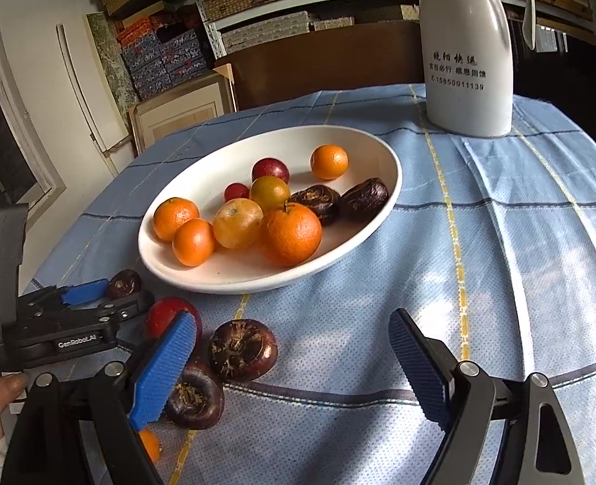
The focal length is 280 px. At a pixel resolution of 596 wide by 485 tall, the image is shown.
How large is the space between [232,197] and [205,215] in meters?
0.052

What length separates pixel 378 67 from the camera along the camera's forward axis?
91.5cm

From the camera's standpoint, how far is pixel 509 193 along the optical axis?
0.211m

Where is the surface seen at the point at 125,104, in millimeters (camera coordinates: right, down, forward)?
(-981, -781, 1209)

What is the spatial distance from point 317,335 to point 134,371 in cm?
11.7

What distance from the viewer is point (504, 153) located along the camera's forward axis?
0.851ft

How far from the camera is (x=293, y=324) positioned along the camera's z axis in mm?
179

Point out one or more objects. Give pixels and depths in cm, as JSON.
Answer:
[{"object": "white thermos jug", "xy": [467, 43], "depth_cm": 22.3}, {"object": "blue checked tablecloth", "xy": [516, 247], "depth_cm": 16.9}, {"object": "loose fruits", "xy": [242, 350], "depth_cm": 14.9}, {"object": "white plate", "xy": [357, 145], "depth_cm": 28.4}]

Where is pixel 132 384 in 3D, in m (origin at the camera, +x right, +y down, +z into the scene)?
(-0.049, 0.043, 0.064)

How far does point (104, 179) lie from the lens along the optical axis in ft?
3.844

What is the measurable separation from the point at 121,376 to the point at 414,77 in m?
1.213

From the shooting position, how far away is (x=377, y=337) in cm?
15.7

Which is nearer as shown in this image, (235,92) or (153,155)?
(153,155)

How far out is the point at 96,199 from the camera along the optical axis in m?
0.458

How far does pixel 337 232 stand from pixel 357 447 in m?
0.154

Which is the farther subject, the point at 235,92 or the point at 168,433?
the point at 235,92

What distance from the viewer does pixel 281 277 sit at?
0.159m

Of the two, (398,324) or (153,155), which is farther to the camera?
(153,155)
